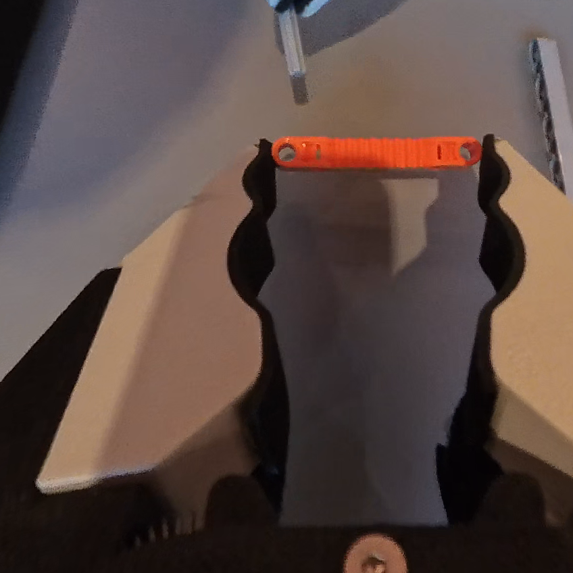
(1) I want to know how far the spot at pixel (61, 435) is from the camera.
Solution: It's about 76mm away.
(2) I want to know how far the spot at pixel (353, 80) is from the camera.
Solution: It's about 175mm away.
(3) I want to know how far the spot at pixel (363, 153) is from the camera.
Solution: It's about 137mm away.
